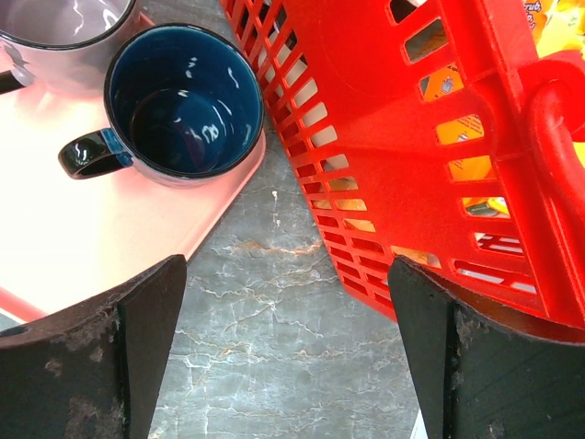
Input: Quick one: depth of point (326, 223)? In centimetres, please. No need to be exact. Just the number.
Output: 29
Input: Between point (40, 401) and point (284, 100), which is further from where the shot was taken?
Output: point (284, 100)
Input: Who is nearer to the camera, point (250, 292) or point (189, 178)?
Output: point (189, 178)
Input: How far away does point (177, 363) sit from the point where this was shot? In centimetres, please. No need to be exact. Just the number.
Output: 28
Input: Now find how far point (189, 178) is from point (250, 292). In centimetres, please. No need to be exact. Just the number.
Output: 13
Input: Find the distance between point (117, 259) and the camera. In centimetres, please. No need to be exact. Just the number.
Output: 26
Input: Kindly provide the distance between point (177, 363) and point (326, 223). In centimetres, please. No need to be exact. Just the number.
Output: 16
